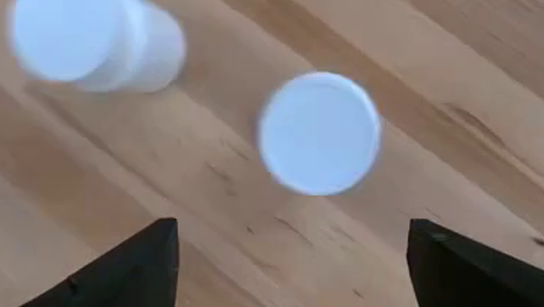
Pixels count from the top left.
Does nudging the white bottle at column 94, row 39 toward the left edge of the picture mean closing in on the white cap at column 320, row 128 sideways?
no
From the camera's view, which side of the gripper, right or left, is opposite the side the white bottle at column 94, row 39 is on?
right
